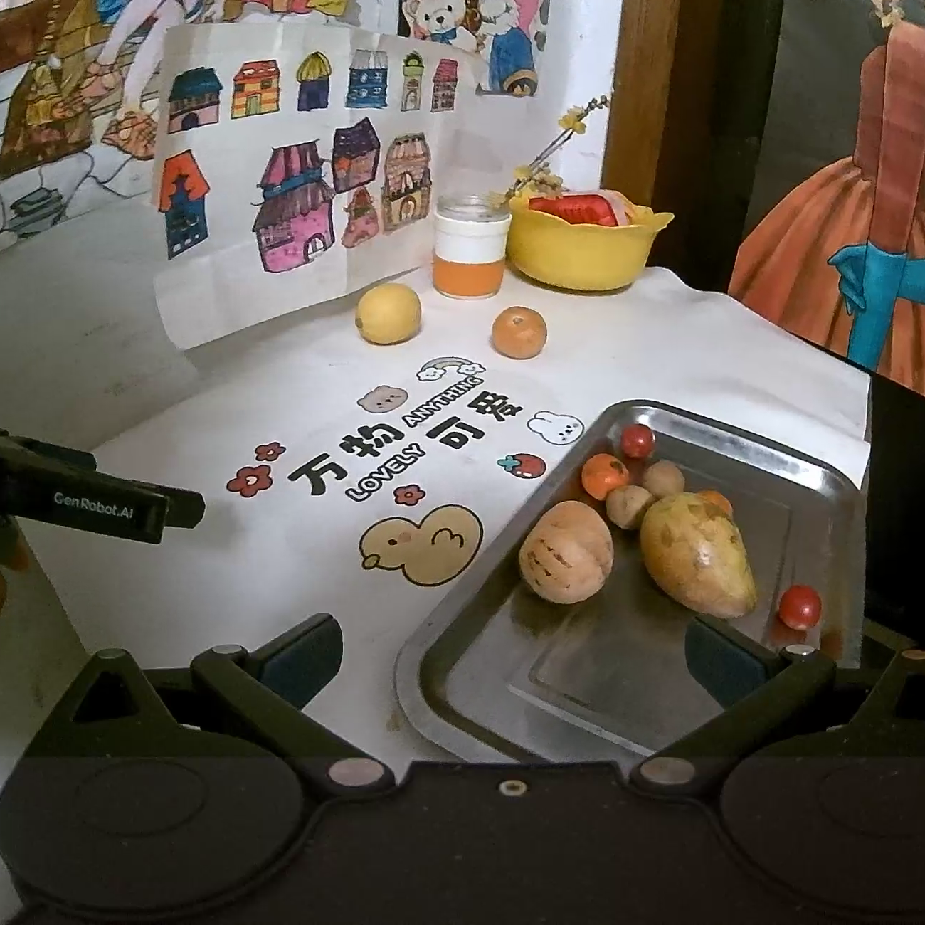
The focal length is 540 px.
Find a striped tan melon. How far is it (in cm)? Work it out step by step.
Location: (566, 551)
Edges: (539, 596), (598, 514)
Size in the image = √((598 - 539)² + (596 - 514)²) = 101 px
Actual size ≈ 4.8 cm
Depth = focal length · actual size / size in the image = 540 · 4.8 / 101 = 25.7 cm
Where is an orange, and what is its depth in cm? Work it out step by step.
Location: (517, 330)
Edges: (492, 330), (547, 336)
Size in the image = √((547 - 492)² + (336 - 330)²) = 55 px
Actual size ≈ 4.8 cm
Depth = focal length · actual size / size in the image = 540 · 4.8 / 55 = 47.1 cm
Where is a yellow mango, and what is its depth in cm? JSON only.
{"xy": [696, 554], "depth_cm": 24.4}
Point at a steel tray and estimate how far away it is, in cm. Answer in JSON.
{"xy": [638, 670], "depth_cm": 24.0}
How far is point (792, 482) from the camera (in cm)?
35.6
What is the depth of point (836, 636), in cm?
24.3
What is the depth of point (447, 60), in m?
0.41
